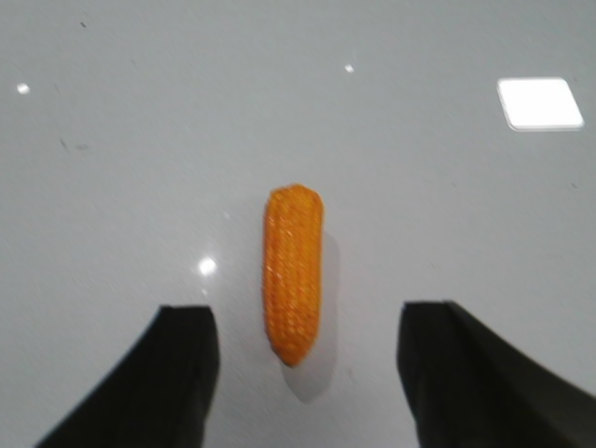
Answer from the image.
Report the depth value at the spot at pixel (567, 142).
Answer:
425 mm
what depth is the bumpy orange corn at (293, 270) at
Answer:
317 mm
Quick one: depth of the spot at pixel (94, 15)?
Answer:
574 mm
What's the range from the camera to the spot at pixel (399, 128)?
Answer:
443 mm
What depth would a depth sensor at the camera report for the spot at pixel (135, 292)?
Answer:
359 mm
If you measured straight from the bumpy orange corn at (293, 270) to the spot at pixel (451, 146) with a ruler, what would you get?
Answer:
208 mm
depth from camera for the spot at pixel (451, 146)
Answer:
428 mm
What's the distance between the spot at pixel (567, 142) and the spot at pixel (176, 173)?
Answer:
355 mm
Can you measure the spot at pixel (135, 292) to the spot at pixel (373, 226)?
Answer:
193 mm
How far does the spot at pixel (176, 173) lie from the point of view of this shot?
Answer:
425 mm
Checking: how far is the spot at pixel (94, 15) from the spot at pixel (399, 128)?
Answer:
406 mm
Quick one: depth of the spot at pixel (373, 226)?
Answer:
383 mm
